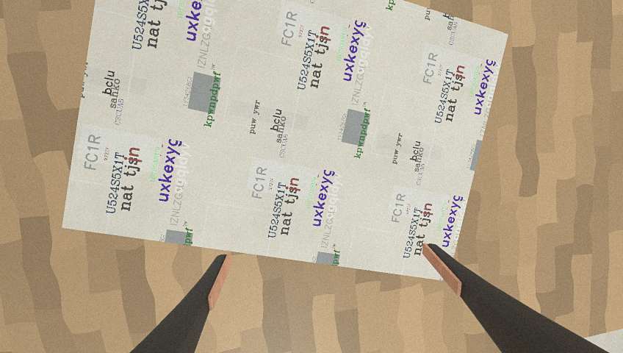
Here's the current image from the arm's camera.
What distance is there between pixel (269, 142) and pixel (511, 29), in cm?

About 21.6cm.

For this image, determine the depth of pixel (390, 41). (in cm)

About 22.9cm.

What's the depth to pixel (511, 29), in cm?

About 24.5cm.

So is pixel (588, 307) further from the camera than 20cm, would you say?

Yes.

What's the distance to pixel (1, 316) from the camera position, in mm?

About 205mm.

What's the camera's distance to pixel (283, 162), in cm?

About 22.5cm.

